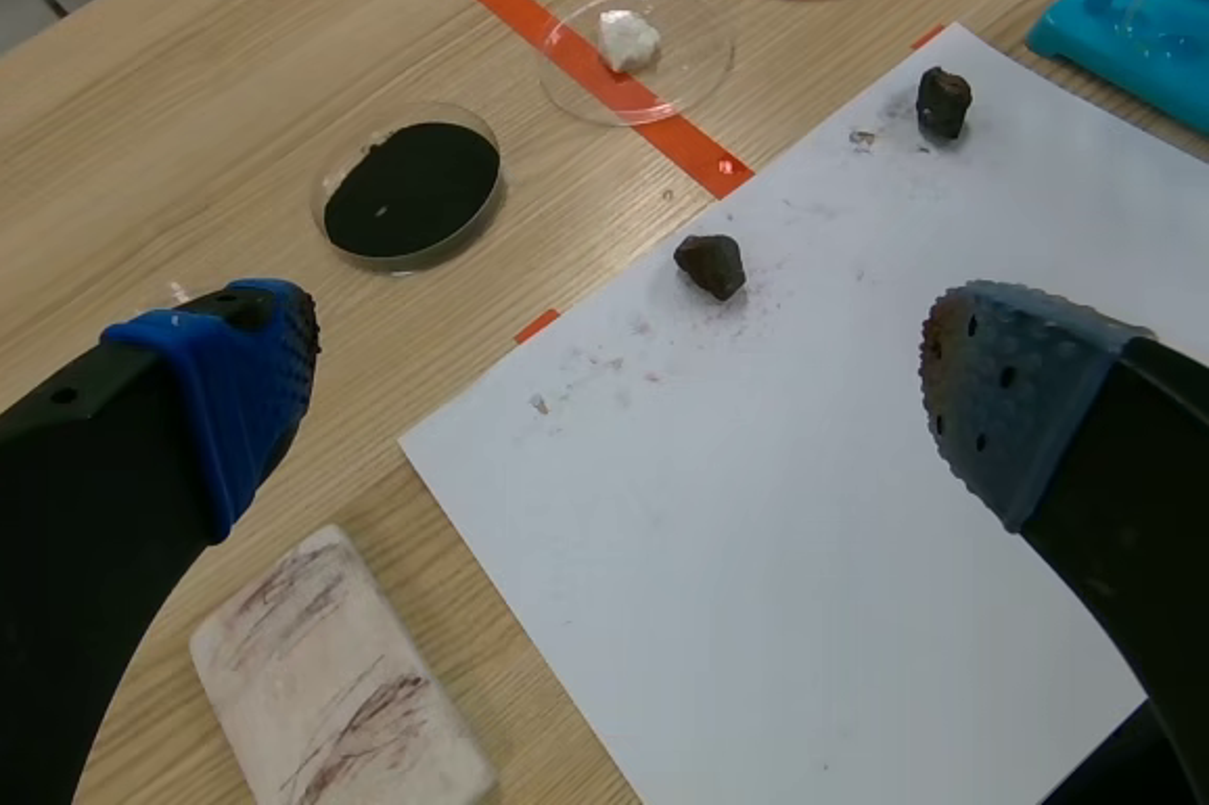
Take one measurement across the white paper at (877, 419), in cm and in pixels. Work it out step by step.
True size ≈ 21.2 cm
Endpoints: (719, 206), (1110, 731)
Size in the image = √((1110 - 719)² + (731 - 206)²) = 655 px
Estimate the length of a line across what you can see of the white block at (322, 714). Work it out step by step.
True size ≈ 6.3 cm
Endpoints: (240, 767), (418, 654)
Size in the image = √((418 - 240)² + (767 - 654)²) = 211 px
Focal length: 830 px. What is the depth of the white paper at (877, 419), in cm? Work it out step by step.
Depth = focal length × true size / size in the image = 830 × 21.2 / 655 = 26.9 cm
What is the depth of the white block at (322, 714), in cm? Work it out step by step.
Depth = focal length × true size / size in the image = 830 × 6.3 / 211 = 24.8 cm
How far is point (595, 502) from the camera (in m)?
0.284
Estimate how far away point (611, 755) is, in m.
0.244
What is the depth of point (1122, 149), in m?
0.312
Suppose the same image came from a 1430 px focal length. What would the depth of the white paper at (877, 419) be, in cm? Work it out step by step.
Depth = focal length × true size / size in the image = 1430 × 21.2 / 655 = 46.3 cm
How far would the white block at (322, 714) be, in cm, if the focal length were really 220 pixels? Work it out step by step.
Depth = focal length × true size / size in the image = 220 × 6.3 / 211 = 6.6 cm
